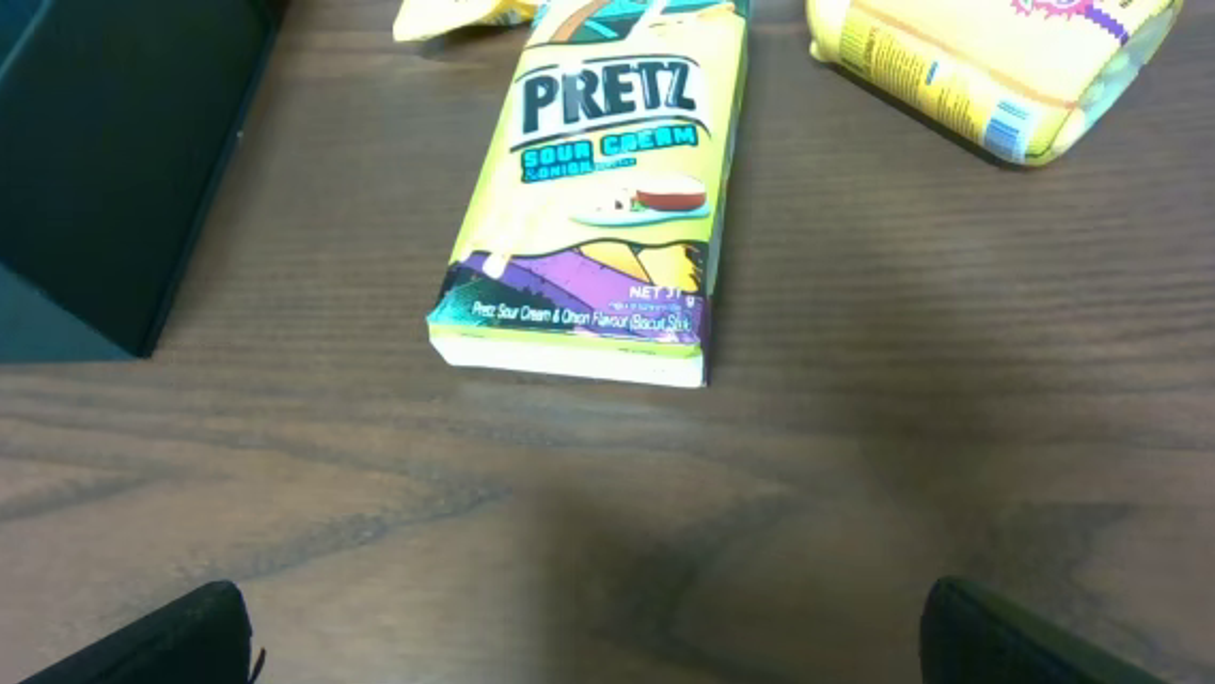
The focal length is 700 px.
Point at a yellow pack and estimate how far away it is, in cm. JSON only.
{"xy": [584, 266], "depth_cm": 18.9}
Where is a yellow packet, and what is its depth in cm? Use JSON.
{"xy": [1015, 67], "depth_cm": 19.4}
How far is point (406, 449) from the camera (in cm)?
20.3
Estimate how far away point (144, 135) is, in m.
0.233
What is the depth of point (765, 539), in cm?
17.7
